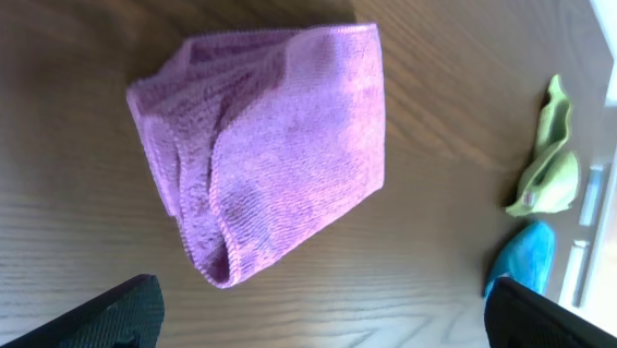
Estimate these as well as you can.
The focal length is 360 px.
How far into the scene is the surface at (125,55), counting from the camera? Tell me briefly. Looks like 16.5cm.
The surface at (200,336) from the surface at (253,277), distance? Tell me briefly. Looks like 4.6cm.
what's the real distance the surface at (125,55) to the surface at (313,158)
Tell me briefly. 10.3cm or so.
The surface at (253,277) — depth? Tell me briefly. Around 23.4cm.
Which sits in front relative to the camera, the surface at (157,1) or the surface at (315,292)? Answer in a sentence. I'd say the surface at (157,1).
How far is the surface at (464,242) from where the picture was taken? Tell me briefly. Approximately 43.1cm.
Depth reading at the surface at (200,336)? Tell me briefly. Approximately 21.6cm.
